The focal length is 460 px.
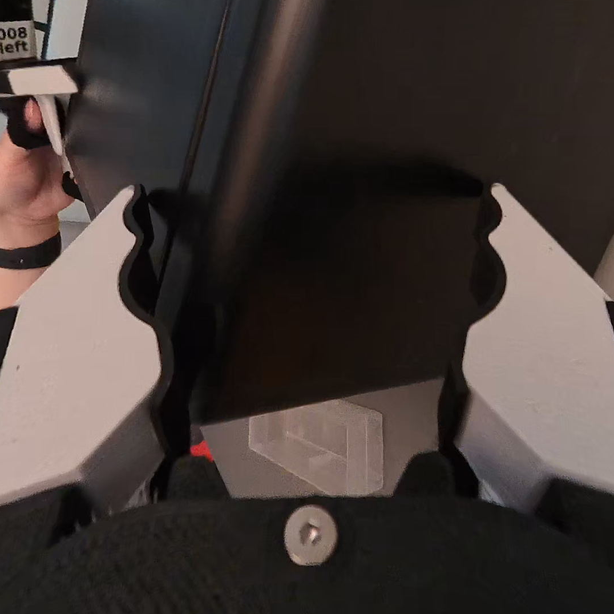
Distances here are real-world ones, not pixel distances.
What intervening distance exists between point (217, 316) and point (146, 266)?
0.89 inches

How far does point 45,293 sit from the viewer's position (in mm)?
91

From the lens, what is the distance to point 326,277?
128 millimetres

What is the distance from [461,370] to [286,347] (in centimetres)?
6.6

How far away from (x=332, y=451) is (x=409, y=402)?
0.106 m

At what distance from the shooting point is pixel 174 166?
0.425 feet

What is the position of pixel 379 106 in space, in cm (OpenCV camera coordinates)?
(1.8, -5.0, 10.7)

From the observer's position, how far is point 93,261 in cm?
9.8

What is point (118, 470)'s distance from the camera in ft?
0.236

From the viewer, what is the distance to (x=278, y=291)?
122 millimetres

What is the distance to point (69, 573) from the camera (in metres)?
0.054

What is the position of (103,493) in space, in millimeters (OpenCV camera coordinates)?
(-28, 25, 71)

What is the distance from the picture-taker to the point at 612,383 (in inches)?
2.90

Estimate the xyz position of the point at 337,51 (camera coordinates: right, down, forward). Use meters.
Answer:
(0.007, -0.057, 0.094)

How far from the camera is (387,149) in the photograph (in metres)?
0.115
